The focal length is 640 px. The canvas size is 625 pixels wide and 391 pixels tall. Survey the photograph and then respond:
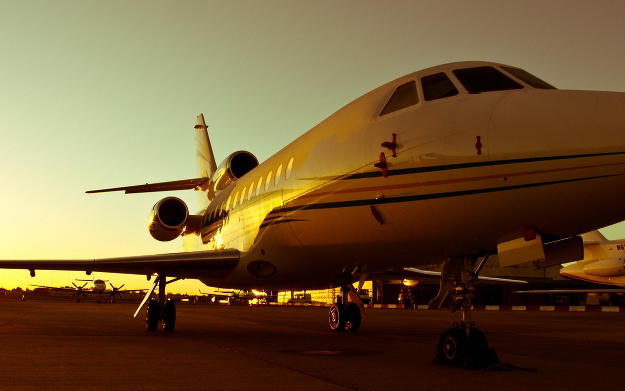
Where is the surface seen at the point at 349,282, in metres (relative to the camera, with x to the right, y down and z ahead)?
(0.62, 1.46, 10.73)

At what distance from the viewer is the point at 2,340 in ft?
28.8

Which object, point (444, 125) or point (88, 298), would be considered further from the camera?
point (88, 298)

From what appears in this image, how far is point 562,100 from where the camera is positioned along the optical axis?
538 centimetres

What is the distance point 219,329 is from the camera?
537 inches

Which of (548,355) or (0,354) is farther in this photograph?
(548,355)

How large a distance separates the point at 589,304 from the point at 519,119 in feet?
149

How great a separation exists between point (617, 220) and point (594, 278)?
109 ft

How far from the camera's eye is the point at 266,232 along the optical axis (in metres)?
9.51

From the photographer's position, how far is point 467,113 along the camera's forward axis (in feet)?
19.1

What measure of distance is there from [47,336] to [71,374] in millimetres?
4979

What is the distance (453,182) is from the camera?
576 cm

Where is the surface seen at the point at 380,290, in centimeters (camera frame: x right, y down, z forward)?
(636, 890, 6041)

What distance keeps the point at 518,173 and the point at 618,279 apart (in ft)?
106

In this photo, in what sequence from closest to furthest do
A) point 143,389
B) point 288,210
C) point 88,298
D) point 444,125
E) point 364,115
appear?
point 143,389 → point 444,125 → point 364,115 → point 288,210 → point 88,298

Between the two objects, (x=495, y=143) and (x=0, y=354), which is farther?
(x=0, y=354)

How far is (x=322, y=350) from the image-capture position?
8.28 meters

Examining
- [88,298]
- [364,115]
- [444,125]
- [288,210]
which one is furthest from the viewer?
[88,298]

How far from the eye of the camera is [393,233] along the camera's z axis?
6.81 metres

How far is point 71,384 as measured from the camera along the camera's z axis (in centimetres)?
483

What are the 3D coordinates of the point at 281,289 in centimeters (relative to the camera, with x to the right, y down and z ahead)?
(-56, 170, 1152)

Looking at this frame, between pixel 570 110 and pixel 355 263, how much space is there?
3985 mm

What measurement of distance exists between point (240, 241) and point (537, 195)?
6.28 m
